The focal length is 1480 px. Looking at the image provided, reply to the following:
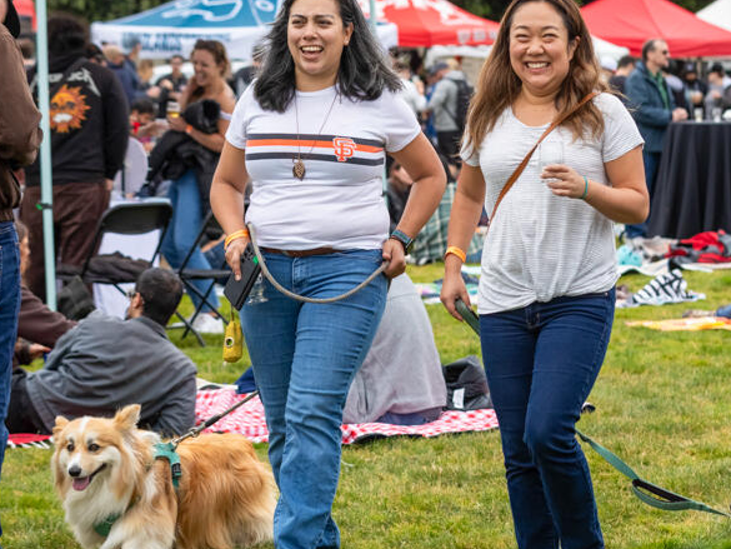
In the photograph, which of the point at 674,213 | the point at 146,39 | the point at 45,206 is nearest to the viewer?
the point at 45,206

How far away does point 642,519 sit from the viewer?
5.37 meters

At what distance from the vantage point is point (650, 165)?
14.7m

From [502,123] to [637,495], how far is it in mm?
1462

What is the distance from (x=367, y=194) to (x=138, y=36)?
19602 mm

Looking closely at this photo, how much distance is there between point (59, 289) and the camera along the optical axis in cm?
974

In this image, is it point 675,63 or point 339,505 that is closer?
point 339,505

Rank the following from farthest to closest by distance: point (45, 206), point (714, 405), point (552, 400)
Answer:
point (45, 206)
point (714, 405)
point (552, 400)

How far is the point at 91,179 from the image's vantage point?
988cm

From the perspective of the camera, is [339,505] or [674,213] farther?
[674,213]

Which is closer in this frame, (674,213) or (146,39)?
(674,213)

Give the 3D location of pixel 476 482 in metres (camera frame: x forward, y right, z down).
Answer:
(6.07, 0.46, 0.85)

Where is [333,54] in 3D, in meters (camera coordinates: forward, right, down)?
(4.36, -0.09, -0.64)

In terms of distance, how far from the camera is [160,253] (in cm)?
1067

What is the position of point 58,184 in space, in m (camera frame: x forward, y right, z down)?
(9.83, -1.99, -0.59)

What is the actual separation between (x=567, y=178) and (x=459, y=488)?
2485mm

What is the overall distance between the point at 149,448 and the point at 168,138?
17.5 ft

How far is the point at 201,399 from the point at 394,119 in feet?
13.0

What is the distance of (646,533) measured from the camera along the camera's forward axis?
5.18 meters

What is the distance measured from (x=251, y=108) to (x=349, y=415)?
310 centimetres

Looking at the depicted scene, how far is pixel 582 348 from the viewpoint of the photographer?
3917 mm

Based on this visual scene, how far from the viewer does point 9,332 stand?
15.8 feet

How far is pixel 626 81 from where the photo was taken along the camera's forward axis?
1468 centimetres
